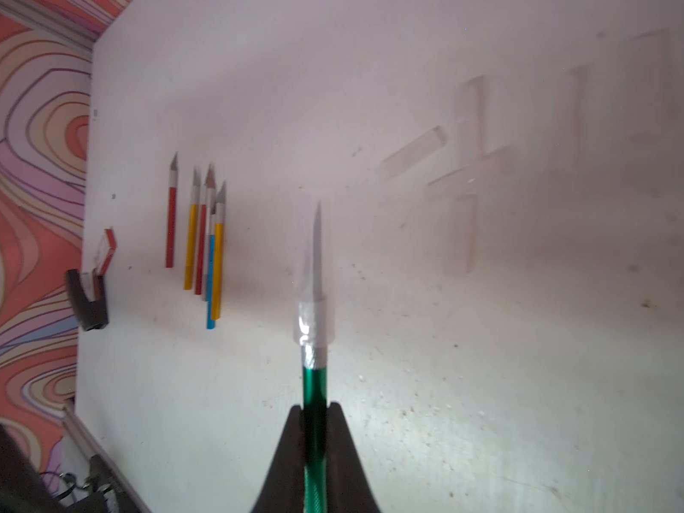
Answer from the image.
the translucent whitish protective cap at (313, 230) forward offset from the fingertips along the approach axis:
0.158 m
